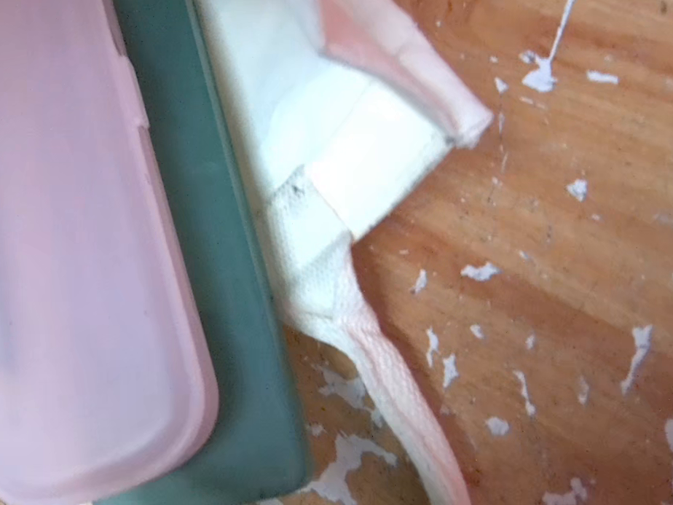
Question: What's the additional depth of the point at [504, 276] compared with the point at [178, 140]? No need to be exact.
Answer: 0.04 m

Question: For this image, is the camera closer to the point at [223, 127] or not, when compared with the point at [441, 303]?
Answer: yep

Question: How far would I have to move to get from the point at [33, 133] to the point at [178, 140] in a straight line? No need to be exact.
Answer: 0.05 m

